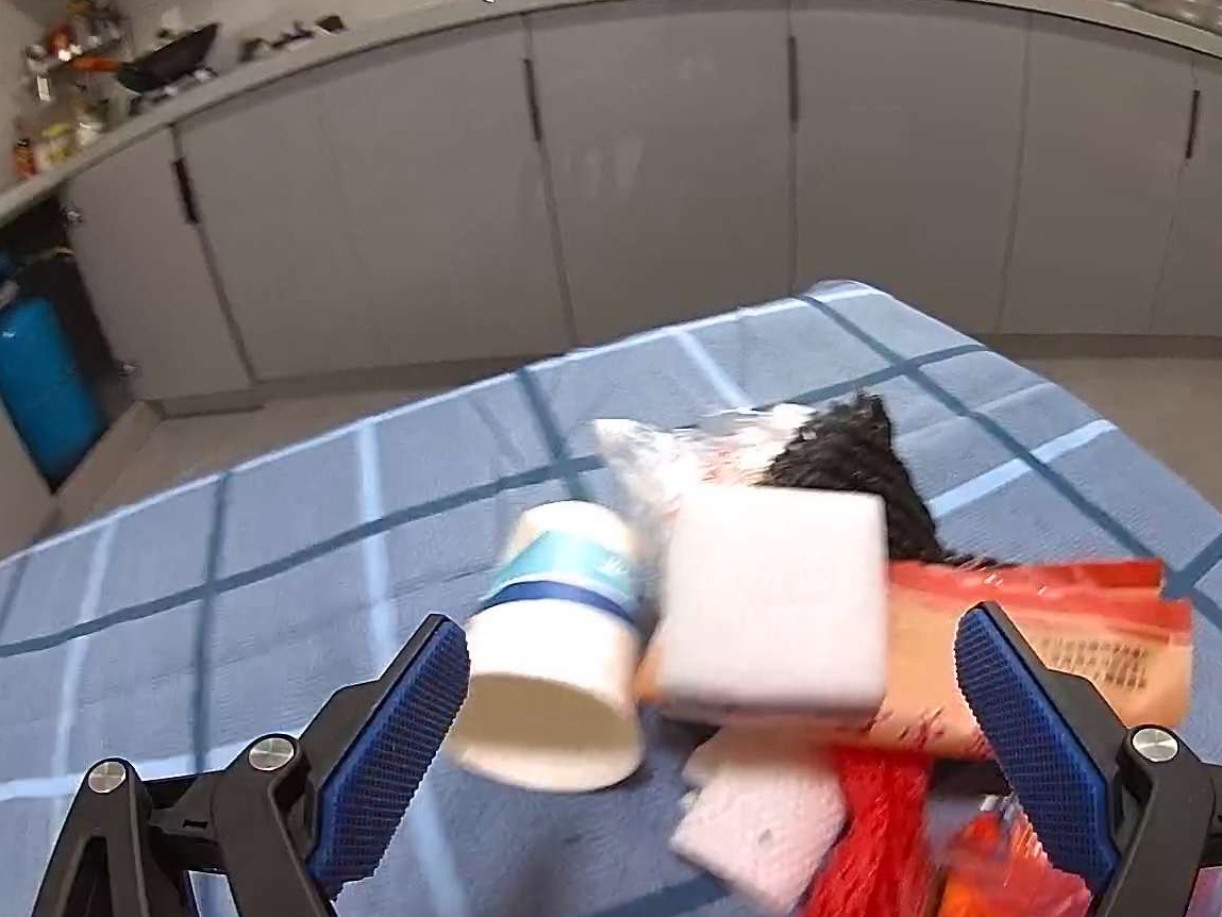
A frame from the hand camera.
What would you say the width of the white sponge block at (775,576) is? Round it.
5 cm.
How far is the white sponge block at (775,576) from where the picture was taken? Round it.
16 cm.
